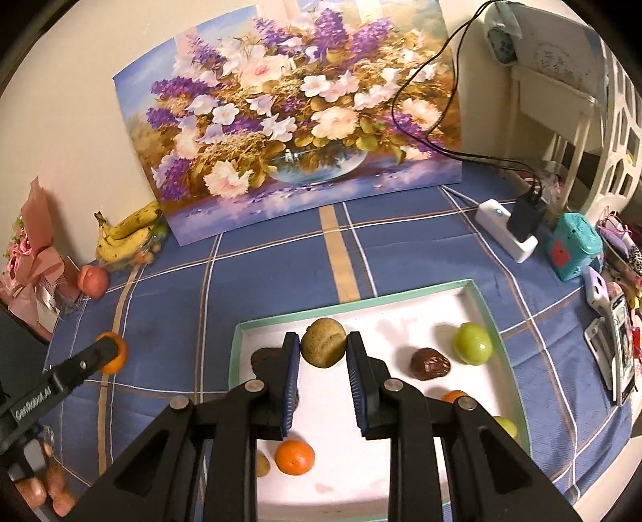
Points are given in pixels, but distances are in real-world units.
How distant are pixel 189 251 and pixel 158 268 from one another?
79mm

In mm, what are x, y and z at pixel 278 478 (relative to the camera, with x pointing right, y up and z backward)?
(-43, -209, -188)

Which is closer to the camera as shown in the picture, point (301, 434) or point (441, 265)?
point (301, 434)

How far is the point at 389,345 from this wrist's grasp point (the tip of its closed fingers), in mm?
159

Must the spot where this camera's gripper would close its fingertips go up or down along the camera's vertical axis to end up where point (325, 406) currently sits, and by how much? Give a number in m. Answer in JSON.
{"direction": "down", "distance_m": 0.100}

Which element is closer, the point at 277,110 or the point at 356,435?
the point at 356,435

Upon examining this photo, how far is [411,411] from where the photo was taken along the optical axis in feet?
0.209

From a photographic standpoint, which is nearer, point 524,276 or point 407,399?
point 407,399

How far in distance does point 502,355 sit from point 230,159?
0.471 m

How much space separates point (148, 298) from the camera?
0.376m

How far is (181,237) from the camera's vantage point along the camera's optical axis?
1.432ft

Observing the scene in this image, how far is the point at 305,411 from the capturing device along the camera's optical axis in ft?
0.761

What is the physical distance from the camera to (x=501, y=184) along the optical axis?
1.333 feet

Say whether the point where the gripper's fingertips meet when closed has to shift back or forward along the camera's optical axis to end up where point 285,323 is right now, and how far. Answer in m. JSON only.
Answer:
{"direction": "forward", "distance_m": 0.156}

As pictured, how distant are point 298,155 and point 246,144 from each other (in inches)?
3.47

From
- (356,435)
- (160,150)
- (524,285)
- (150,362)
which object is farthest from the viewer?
(160,150)

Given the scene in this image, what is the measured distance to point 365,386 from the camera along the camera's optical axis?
7.9cm

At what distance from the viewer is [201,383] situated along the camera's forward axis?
269 millimetres

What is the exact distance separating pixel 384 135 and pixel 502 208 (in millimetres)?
236

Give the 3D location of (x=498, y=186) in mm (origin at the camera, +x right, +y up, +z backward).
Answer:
(385, 192, -403)

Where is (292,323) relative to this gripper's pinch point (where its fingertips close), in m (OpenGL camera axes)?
(-0.033, -0.020, -0.157)

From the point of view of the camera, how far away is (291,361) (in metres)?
0.094

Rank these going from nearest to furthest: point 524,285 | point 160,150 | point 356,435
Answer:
1. point 356,435
2. point 524,285
3. point 160,150

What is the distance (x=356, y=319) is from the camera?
0.287 m

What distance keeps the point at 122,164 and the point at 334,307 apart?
533 millimetres

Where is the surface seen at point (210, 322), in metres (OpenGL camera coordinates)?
(-0.156, -0.066, -0.322)

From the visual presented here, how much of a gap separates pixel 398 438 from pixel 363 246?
311 millimetres
